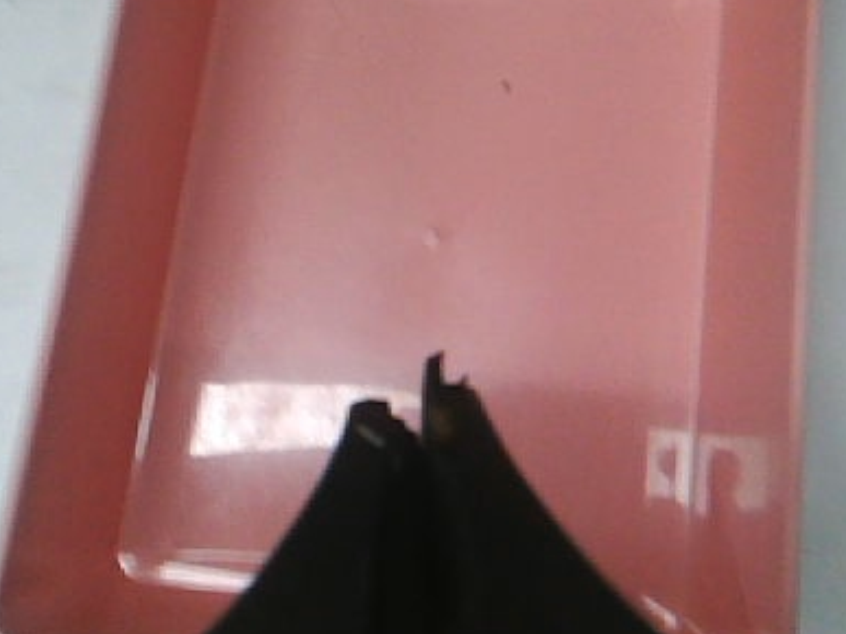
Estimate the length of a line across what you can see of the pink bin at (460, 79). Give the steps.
Actual span ≈ 23.4 cm
Edges: (85, 187), (806, 250)
Span in the image = √((806 - 85)² + (250 - 187)²) = 724 px
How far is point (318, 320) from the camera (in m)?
0.439
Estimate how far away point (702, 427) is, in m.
0.418
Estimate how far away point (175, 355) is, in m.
0.436
